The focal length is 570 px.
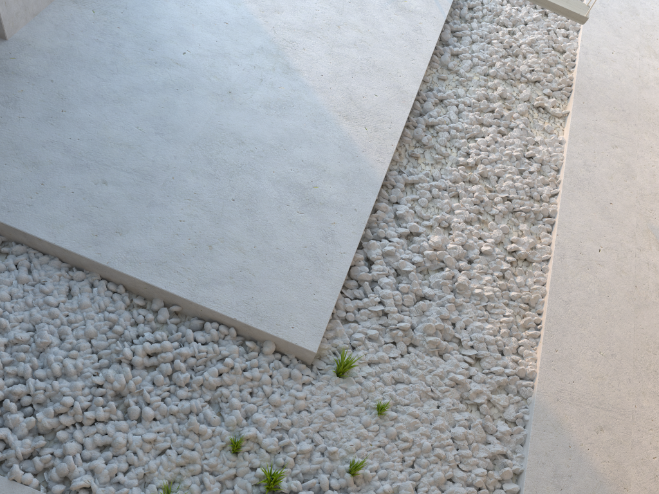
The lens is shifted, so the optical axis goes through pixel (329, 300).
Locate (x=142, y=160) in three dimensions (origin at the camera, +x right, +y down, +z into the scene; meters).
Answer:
(-0.72, -0.54, 2.18)

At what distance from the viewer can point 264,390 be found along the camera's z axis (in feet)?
6.23

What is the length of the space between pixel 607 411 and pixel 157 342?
5.56 feet

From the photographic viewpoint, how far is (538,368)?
2.21 meters

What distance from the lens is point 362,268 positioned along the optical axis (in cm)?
224

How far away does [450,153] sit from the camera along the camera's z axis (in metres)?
2.79

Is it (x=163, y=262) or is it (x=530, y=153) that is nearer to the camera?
(x=163, y=262)

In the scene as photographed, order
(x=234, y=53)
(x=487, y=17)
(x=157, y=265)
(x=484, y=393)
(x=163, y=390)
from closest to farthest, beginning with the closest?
1. (x=163, y=390)
2. (x=157, y=265)
3. (x=484, y=393)
4. (x=234, y=53)
5. (x=487, y=17)

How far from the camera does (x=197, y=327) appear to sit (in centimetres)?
198

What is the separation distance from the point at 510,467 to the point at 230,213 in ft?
4.50

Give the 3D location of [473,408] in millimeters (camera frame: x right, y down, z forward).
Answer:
(534, 399, 2108)

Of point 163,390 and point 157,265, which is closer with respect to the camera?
point 163,390

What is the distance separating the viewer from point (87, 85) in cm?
230

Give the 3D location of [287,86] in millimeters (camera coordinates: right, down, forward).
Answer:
(-189, -974, 2584)

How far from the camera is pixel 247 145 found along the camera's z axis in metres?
2.34

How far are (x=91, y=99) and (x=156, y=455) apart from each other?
1.44 meters

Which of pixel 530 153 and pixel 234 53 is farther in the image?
pixel 530 153

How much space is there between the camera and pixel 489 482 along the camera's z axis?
6.38 ft

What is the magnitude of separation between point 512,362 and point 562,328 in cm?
29

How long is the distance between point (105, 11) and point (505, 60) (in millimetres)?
2125

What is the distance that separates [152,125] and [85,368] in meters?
1.03

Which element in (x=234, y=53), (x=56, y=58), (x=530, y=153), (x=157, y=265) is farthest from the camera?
(x=530, y=153)

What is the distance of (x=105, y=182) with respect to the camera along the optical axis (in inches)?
82.1
